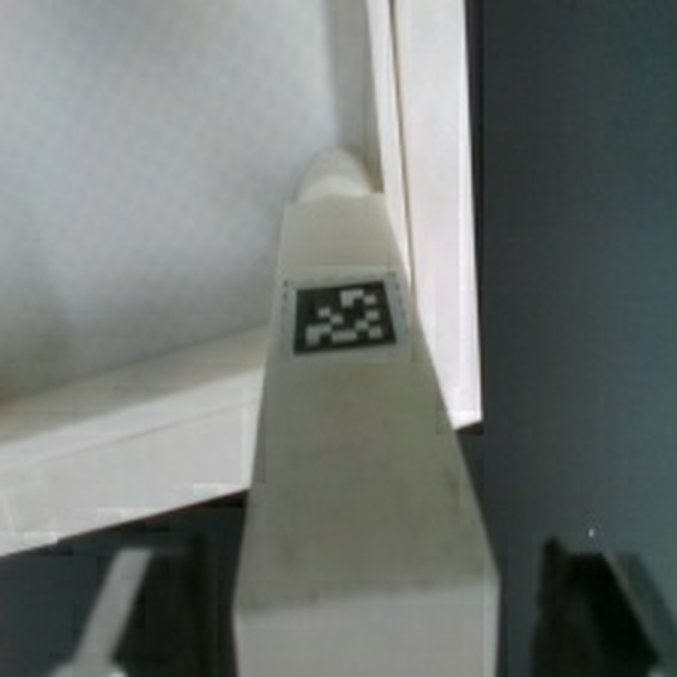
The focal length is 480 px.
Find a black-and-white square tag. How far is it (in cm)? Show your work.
Position in the image: (355, 312)
Edge pixels: (297, 322), (390, 311)
Apparent size = √((390 - 297)² + (322 - 311)²) = 94 px
True size ≈ 1.9 cm
Distance from the camera = focal length × true size / apparent size = 480 × 1.9 / 94 = 9.7 cm
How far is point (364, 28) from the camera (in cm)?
17.5
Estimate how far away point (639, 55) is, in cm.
17.8
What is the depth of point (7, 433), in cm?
18.9
